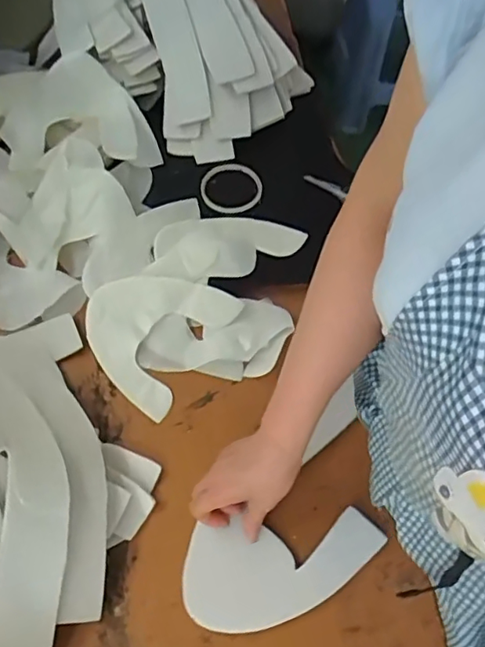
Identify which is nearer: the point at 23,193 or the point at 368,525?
the point at 368,525

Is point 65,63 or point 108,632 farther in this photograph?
point 65,63

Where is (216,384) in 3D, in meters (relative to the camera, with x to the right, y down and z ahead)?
(-0.031, 0.077, 0.668)

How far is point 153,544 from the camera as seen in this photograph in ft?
1.862

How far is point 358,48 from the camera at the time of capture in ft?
5.071

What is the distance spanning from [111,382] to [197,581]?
25.9 centimetres

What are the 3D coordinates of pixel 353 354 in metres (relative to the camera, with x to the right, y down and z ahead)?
(0.097, 0.029, 0.486)

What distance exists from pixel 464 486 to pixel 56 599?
416 mm

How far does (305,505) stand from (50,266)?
17.48 inches

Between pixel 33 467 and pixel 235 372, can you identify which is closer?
pixel 33 467

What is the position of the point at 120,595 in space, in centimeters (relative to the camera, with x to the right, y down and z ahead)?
(-12.7, 28.2, 53.5)

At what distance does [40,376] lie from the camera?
641 millimetres

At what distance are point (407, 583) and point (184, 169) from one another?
613mm

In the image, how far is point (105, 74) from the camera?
0.841 meters

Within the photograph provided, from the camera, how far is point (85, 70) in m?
0.836

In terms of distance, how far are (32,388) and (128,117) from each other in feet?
1.350

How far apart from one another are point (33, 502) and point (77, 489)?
5.4 cm

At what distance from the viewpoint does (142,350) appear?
2.252ft

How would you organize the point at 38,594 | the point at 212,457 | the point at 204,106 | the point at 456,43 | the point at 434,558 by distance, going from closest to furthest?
1. the point at 456,43
2. the point at 434,558
3. the point at 38,594
4. the point at 212,457
5. the point at 204,106

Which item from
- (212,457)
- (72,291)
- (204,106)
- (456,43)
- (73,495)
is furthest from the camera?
(204,106)

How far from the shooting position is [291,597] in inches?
20.90

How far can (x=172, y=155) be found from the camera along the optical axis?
84.0 cm

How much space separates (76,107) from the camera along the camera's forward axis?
826 millimetres
